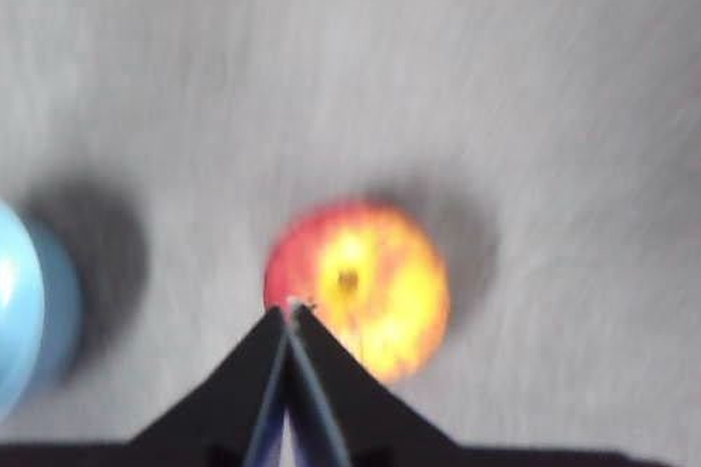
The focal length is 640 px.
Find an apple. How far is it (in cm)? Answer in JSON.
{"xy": [357, 259], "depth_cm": 24.7}
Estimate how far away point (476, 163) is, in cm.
29.7
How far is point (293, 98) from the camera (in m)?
0.343
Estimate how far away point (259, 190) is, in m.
0.339
